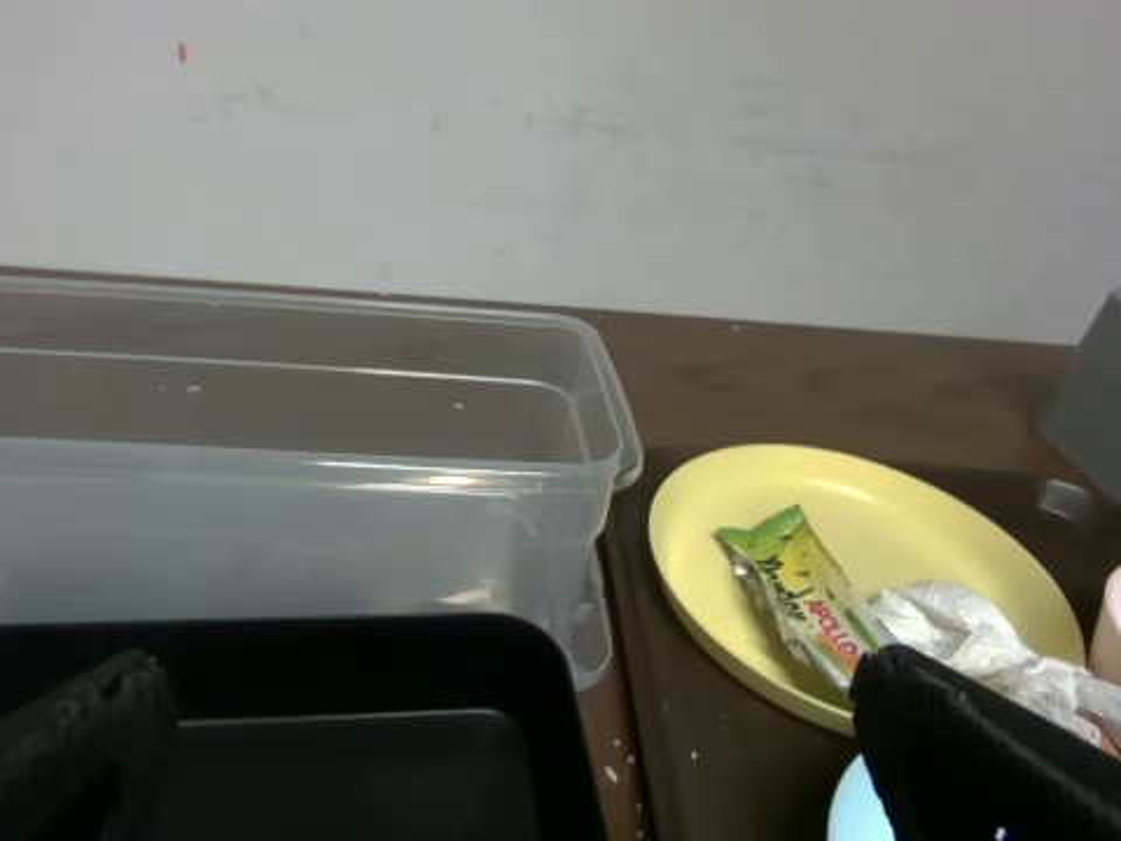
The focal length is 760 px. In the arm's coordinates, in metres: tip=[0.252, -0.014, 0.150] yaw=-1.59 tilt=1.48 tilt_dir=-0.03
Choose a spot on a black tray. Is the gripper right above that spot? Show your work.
Black tray: pixel (377, 727)
Spot straight below the gripper: below the image
Gap right in the image ~ -0.029 m
Gap up in the image ~ 0.110 m
Image right, in the arm's axes = (cos(yaw), sin(yaw)) = (cos(-1.59), sin(-1.59)) = (-0.019, -1.000)
Image up, in the arm's axes = (-sin(yaw), cos(yaw)) = (1.000, -0.019)
Move = gap right * image right + gap up * image up = -0.029 * (-0.019, -1.000) + 0.110 * (1.000, -0.019) = (0.111, 0.027) m
Target = tip + move = (0.252, -0.014) + (0.111, 0.027) = (0.363, 0.013) m
Distance to move = sqrt(0.111**2 + 0.027**2) = 0.114 m
Lined up (within 0.02 m)? 0.114 >= 0.02, so no
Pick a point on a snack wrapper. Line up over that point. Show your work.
Snack wrapper: pixel (792, 575)
Spot straight below the gripper: below the image
Gap right in the image ~ 0.140 m
Gap up in the image ~ 0.186 m
Image right, in the arm's axes = (cos(yaw), sin(yaw)) = (cos(-1.59), sin(-1.59)) = (-0.019, -1.000)
Image up, in the arm's axes = (-sin(yaw), cos(yaw)) = (1.000, -0.019)
Move = gap right * image right + gap up * image up = 0.140 * (-0.019, -1.000) + 0.186 * (1.000, -0.019) = (0.183, -0.144) m
Target = tip + move = (0.252, -0.014) + (0.183, -0.144) = (0.435, -0.158) m
Distance to move = sqrt(0.183**2 + (-0.144)**2) = 0.233 m
Lined up before the move (within 0.02 m)? 0.233 >= 0.02, so no
